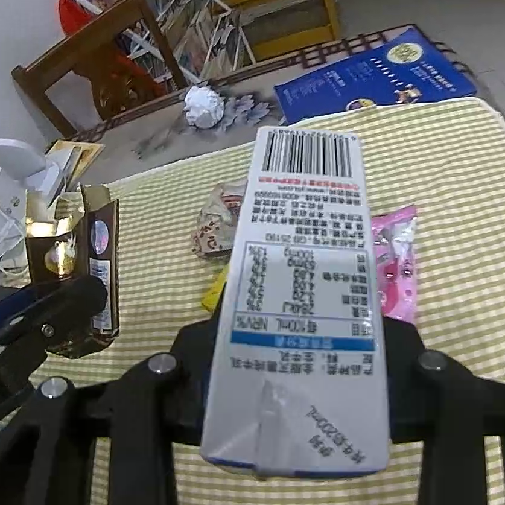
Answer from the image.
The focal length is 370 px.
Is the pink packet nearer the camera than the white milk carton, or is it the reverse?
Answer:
The white milk carton is the nearer one.
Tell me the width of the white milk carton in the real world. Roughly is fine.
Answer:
Best guess: 4 cm.
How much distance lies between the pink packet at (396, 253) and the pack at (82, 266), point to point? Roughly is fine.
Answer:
~23 cm
